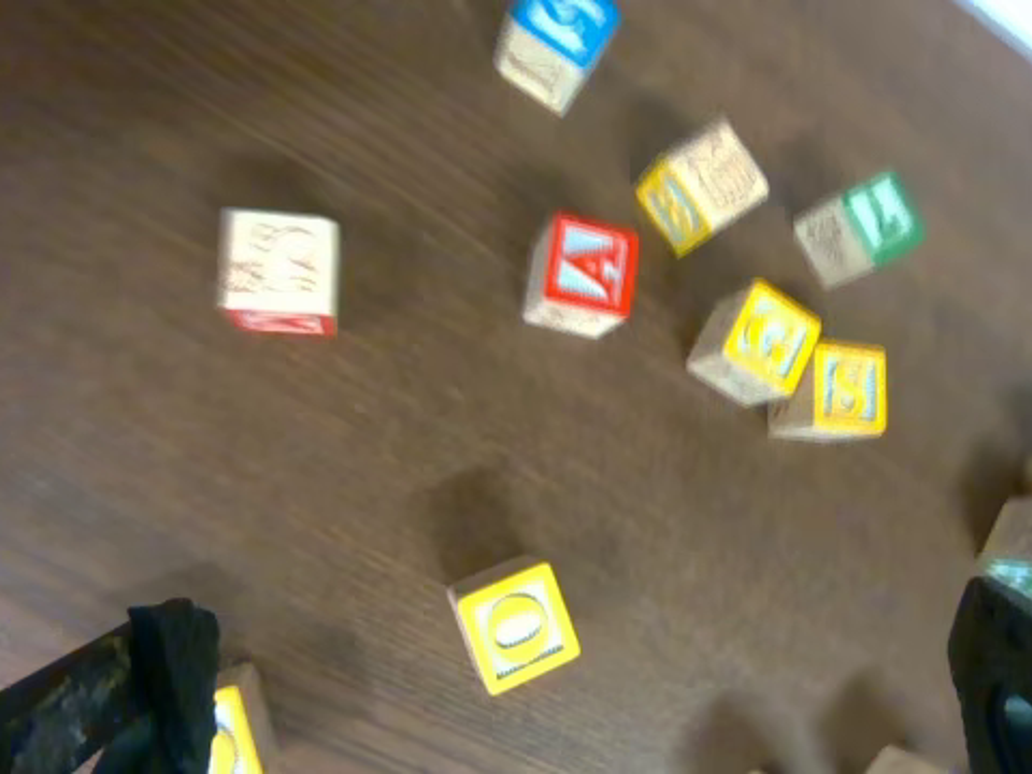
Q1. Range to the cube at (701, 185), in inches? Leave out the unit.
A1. 9.9

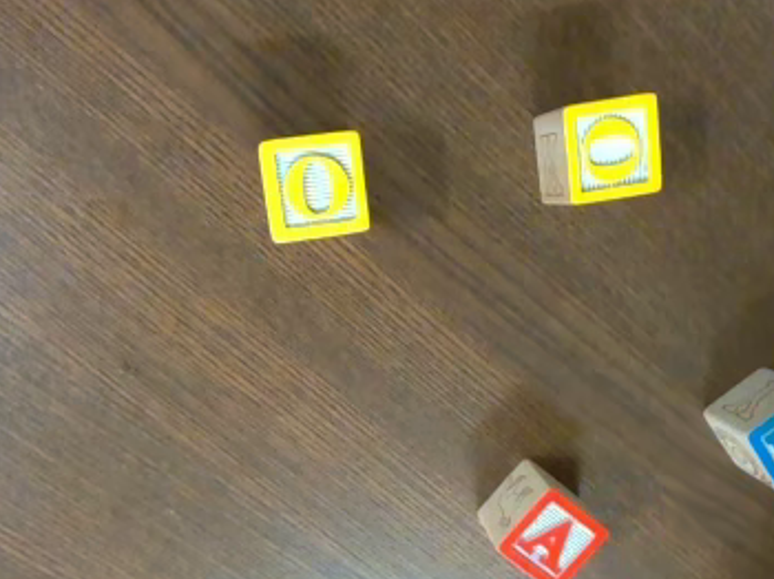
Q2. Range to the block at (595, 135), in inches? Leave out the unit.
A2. 8.7

